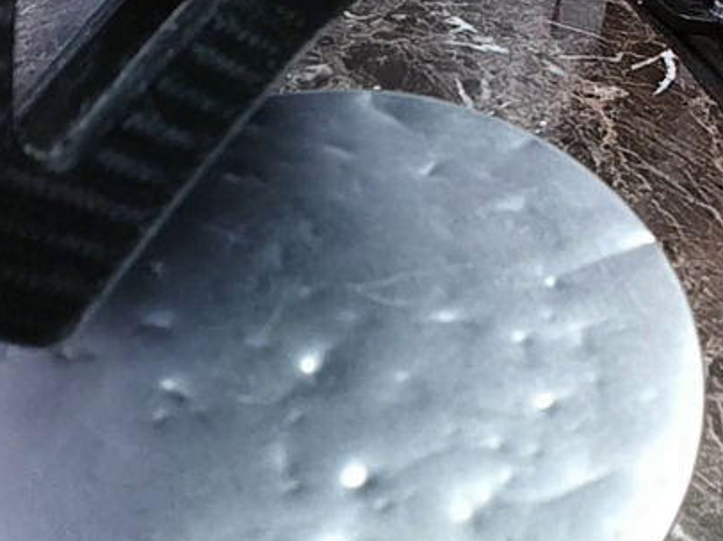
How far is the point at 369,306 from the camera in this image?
6.3 cm

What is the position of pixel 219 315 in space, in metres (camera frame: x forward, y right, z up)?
(0.062, -0.014, -0.005)

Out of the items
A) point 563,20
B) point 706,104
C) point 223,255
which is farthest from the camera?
point 563,20

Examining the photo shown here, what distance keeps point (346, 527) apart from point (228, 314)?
25 mm

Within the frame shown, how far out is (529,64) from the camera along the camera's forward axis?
0.25m

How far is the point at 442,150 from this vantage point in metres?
0.08

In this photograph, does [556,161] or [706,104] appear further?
[706,104]

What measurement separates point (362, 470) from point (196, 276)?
0.03m

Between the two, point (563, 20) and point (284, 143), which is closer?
point (284, 143)

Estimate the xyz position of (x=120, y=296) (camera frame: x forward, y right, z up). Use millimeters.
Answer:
(62, -26, -3)

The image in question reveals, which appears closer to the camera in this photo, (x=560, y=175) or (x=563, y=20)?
(x=560, y=175)

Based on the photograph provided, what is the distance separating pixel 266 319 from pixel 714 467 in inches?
4.42

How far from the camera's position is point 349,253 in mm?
67

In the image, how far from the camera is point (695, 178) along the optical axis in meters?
0.19

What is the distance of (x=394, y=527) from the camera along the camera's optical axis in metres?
0.05

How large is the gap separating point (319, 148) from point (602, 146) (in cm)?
15.7

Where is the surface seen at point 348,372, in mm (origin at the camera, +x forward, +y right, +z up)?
(58, -1, -10)

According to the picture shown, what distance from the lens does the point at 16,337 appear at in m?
0.04

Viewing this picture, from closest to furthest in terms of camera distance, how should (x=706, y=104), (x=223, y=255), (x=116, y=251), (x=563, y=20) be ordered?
1. (x=116, y=251)
2. (x=223, y=255)
3. (x=706, y=104)
4. (x=563, y=20)

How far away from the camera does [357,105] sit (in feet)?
0.28

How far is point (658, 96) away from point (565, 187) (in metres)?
0.20

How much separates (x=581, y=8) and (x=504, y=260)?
0.29 meters

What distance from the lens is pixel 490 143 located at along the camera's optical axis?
7.9cm
